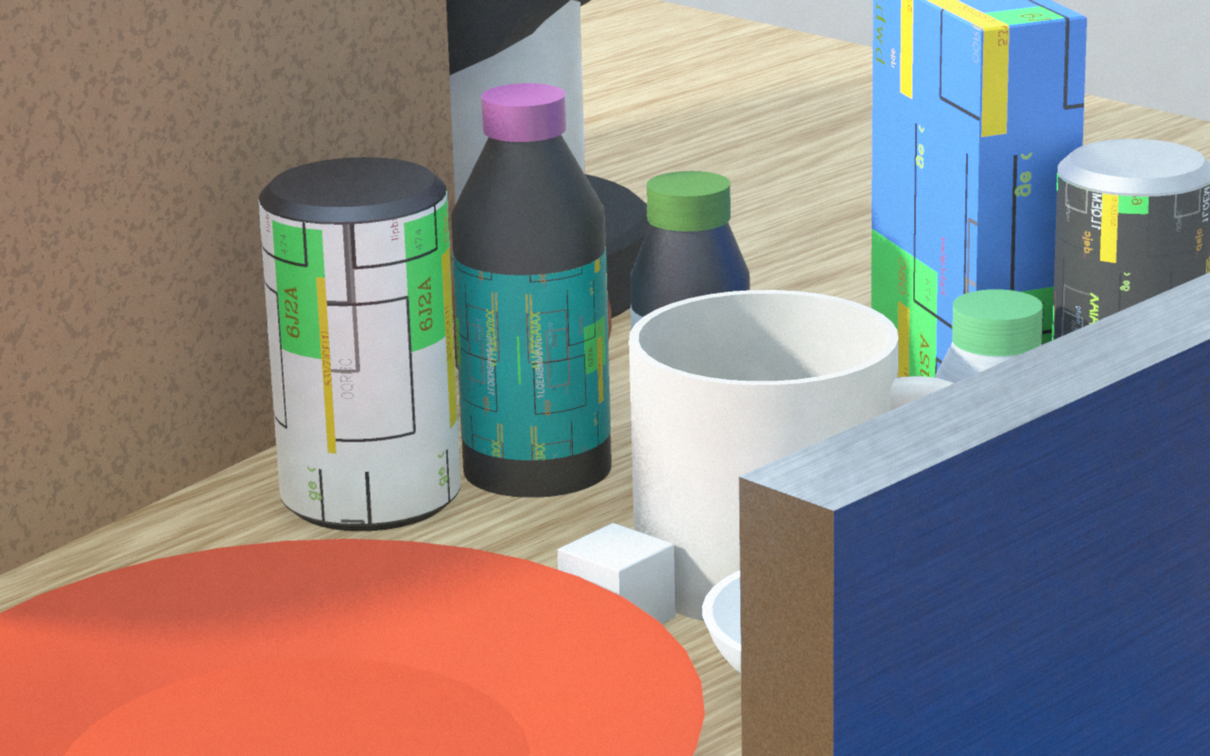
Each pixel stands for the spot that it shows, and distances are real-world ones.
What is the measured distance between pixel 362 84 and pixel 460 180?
0.112m

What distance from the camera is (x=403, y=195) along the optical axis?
103.0 cm

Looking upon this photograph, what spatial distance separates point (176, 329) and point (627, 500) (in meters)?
0.176

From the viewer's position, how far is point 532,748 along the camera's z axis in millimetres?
901

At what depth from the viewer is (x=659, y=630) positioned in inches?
36.72

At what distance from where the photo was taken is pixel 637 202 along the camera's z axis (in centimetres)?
129.6

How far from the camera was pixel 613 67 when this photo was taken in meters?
1.633

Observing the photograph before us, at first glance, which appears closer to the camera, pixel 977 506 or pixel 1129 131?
pixel 977 506

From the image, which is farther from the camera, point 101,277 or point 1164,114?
point 1164,114

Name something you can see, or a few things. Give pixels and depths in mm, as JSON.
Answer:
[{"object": "can", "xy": [361, 342], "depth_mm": 1033}]

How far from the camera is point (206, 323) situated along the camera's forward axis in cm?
109.6

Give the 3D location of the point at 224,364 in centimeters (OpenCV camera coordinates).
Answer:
(-14.2, -0.5, 110.8)

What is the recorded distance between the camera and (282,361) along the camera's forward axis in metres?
1.050

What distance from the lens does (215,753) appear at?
2.966 ft

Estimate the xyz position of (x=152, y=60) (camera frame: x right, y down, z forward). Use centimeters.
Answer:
(-15.9, -11.2, 104.6)

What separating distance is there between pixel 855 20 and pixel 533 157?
2.628m

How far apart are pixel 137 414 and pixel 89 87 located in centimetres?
12.5

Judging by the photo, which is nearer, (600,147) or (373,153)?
(373,153)
